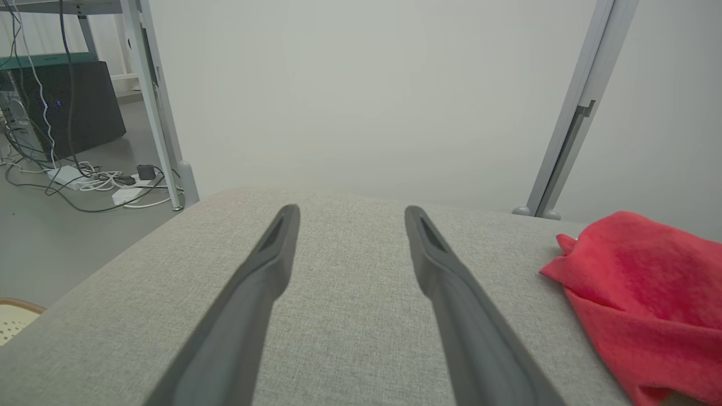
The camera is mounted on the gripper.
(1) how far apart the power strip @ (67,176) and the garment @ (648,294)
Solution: The direct distance between the power strip @ (67,176) and the garment @ (648,294) works out to 173 cm.
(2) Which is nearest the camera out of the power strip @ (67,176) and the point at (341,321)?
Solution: Of the power strip @ (67,176) and the point at (341,321), the one in front from the camera's view is the point at (341,321).
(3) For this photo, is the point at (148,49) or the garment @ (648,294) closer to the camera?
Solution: Comparing how far the point at (148,49) and the garment @ (648,294) are from the camera, the nearer is the garment @ (648,294).
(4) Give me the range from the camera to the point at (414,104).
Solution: From the look of it, the point at (414,104) is 62 cm from the camera.
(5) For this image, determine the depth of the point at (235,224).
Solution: The z-distance from the camera to the point at (235,224) is 35 cm.
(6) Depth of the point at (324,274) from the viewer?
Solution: The picture puts the point at (324,274) at a depth of 27 cm.
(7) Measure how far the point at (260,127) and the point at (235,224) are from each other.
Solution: The 3D distance between the point at (260,127) and the point at (235,224) comes to 44 cm.
